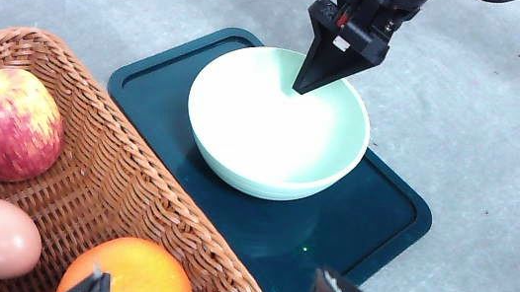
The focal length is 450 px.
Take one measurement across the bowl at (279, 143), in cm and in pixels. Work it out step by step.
Physical size ~ 13.6 cm
Edges: (197, 77), (350, 170)
Apparent size = sqrt((350 - 197)**2 + (170 - 77)**2) = 179 px
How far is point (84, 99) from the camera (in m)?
0.327
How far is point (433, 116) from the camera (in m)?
0.446
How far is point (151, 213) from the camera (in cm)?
29.7
